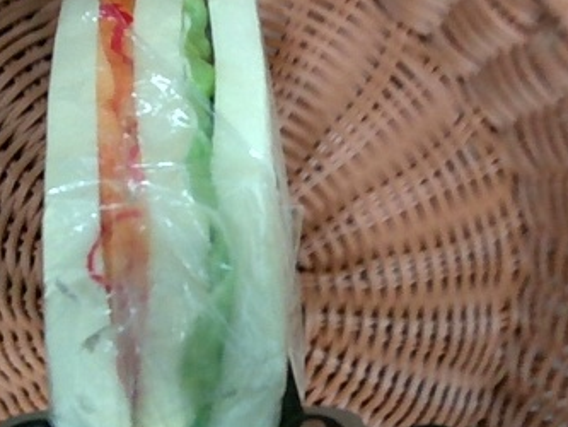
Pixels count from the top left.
1. Hey, which is nearer the camera, the sandwich @ column 169, row 284 or the basket @ column 502, row 161? Use a full sentence.
From the camera's viewpoint, the closer of the sandwich @ column 169, row 284 and the basket @ column 502, row 161 is the sandwich.
2. Which has the larger depth value, the point at column 376, row 424 or the point at column 208, row 94? Use a full sentence.
From the camera's viewpoint, the farther of the point at column 376, row 424 and the point at column 208, row 94 is the point at column 376, row 424.
3. Is the point at column 241, row 263 nearer to the point the photo was taken from than the point at column 505, row 424? Answer yes or no.
yes
4. Tell me how far into the scene the point at column 529, row 298 sits, measured from the camera. Use a full sentence.
The camera is separated from the point at column 529, row 298 by 21.5 cm.
